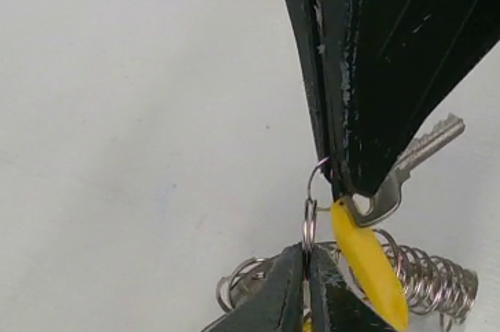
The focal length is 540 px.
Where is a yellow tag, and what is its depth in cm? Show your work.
Pixel: (359, 244)
Opposite edges: (335, 202), (405, 328)
Span in the image = √((405 − 335)² + (328 − 202)²) = 144 px
Actual span ≈ 4.4 cm
Depth = focal length × actual span ÷ span in the image = 540 × 4.4 ÷ 144 = 16.5 cm
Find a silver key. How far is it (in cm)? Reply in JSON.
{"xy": [423, 147], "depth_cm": 15.6}
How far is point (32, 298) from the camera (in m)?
0.34
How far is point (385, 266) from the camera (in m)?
0.16
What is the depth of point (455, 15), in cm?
12.9
